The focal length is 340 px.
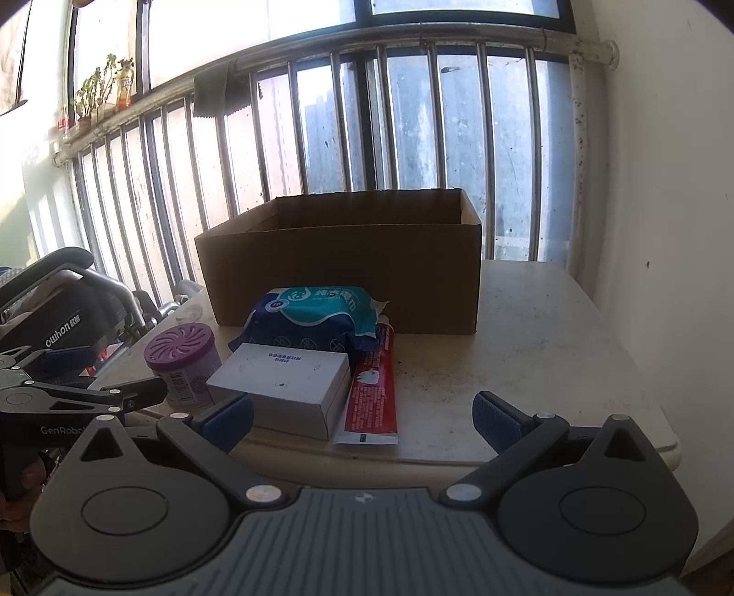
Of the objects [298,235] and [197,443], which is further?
[298,235]

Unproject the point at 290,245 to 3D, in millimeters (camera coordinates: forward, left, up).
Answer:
(320, 72, 67)

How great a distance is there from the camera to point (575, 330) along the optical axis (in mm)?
317

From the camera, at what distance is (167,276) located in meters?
1.36

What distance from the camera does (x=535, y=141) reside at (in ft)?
2.75

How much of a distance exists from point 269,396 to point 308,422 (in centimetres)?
3.1

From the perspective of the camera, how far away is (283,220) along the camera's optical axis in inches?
20.59

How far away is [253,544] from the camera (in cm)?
4.2

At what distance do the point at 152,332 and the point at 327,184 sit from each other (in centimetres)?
84.4

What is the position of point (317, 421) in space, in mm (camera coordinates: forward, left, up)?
(211, 30, -69)

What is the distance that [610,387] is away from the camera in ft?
0.78

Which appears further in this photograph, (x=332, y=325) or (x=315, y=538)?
(x=332, y=325)

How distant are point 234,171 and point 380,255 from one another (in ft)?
3.39

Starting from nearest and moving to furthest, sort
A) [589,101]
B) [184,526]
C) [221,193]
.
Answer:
[184,526], [589,101], [221,193]

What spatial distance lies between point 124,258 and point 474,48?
172.5 cm

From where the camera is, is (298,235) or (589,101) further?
(589,101)

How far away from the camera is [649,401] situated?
0.698 ft

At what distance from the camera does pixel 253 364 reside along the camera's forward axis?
25.4 centimetres

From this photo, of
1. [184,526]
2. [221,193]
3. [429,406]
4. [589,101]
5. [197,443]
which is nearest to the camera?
[184,526]

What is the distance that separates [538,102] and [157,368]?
1.11 m

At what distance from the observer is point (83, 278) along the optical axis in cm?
45.3

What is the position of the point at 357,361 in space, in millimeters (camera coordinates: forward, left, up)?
(279, 6, -38)

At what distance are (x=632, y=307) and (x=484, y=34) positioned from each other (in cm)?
92.8
